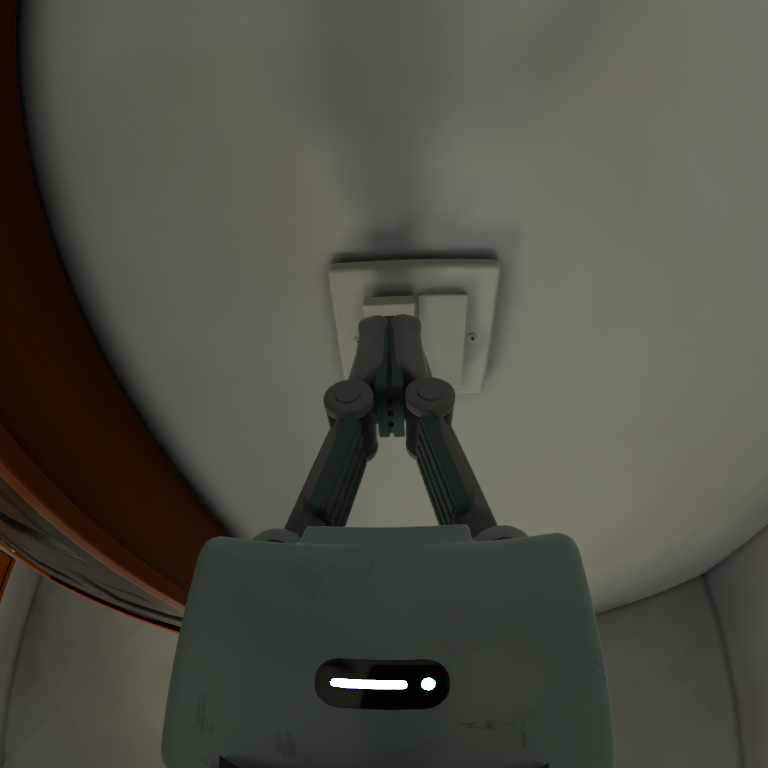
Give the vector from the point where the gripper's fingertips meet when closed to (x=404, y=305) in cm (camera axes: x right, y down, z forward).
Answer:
(0.7, -2.7, 2.6)

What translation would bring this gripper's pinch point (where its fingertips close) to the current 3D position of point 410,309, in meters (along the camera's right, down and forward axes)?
(0.010, -0.026, 0.028)

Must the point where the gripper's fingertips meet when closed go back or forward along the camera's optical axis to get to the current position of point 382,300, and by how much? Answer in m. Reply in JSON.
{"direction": "forward", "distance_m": 0.028}

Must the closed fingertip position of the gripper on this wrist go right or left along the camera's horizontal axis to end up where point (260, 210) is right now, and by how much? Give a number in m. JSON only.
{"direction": "left", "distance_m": 0.063}

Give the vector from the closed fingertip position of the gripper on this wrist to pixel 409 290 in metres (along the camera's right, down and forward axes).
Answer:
(0.010, -0.037, 0.032)

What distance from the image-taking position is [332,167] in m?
0.136

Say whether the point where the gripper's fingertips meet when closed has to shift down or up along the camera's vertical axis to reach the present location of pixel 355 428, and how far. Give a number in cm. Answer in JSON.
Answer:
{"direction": "down", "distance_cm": 2.2}

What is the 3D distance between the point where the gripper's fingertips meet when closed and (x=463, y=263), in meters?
0.065

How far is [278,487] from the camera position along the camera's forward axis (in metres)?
0.305

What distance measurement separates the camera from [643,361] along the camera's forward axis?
0.669 ft

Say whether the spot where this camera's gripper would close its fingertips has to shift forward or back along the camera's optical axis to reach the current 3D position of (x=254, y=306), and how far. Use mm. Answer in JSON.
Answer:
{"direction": "forward", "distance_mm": 48}

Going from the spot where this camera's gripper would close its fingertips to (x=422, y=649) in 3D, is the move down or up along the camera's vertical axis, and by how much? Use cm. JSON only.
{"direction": "down", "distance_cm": 4.8}

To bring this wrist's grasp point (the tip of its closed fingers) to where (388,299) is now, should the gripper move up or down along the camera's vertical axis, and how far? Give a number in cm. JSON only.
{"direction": "up", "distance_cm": 3.1}

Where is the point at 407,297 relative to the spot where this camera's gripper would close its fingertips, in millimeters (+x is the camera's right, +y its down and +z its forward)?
(9, -32, 28)

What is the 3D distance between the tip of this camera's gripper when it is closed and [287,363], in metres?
0.097

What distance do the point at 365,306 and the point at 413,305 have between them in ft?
0.075

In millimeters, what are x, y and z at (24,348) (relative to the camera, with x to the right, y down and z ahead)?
(-212, -21, 126)

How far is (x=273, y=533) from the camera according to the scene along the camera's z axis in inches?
2.72
